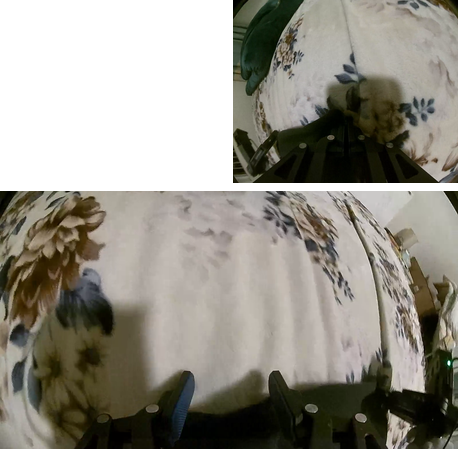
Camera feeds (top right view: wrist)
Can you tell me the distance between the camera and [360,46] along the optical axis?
73 millimetres

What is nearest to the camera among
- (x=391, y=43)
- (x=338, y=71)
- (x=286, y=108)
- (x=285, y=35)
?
(x=391, y=43)

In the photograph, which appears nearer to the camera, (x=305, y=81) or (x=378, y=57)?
(x=378, y=57)

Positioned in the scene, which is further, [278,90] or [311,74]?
[278,90]

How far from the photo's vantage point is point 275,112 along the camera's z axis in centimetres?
14.6

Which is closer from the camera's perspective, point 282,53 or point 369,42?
point 369,42

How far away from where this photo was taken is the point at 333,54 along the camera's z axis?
0.281 feet

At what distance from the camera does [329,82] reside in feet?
0.280

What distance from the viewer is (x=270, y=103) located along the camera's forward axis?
0.536 feet

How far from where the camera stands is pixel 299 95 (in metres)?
0.106

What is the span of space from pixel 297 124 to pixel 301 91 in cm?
4.7

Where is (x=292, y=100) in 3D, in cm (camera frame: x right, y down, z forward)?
(-7.6, 1.2, 11.3)

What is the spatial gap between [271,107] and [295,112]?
4.85 inches

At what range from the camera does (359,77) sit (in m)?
0.073

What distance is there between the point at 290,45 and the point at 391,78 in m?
0.175

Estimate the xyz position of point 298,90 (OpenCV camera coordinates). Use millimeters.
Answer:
(-62, -1, 108)

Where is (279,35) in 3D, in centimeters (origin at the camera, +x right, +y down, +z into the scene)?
(-21.1, -18.2, 18.8)

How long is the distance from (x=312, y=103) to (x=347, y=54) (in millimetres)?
63

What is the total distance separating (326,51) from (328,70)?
0.90 inches

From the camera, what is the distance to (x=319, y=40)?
0.098 meters

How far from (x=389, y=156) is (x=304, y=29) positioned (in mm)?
207

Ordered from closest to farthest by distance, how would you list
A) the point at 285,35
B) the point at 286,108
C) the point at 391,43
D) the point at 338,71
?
the point at 391,43, the point at 338,71, the point at 286,108, the point at 285,35

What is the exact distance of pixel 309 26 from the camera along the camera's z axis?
0.370 feet
